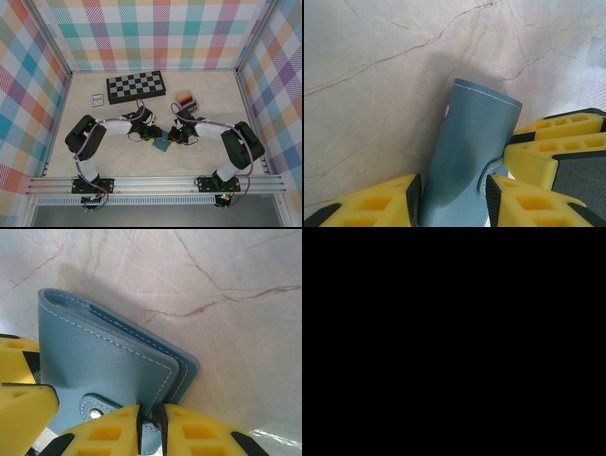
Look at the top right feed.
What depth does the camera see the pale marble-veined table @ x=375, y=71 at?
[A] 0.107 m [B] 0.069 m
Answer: [B]
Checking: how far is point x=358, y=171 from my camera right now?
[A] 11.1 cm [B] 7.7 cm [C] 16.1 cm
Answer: [B]
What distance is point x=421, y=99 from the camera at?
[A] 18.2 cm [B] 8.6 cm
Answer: [B]
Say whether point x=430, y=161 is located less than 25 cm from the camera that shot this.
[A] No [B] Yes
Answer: [B]
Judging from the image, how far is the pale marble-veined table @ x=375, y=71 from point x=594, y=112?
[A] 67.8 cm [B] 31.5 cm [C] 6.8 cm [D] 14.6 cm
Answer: [D]
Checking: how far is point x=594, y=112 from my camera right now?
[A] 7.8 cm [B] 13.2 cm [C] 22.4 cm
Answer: [B]
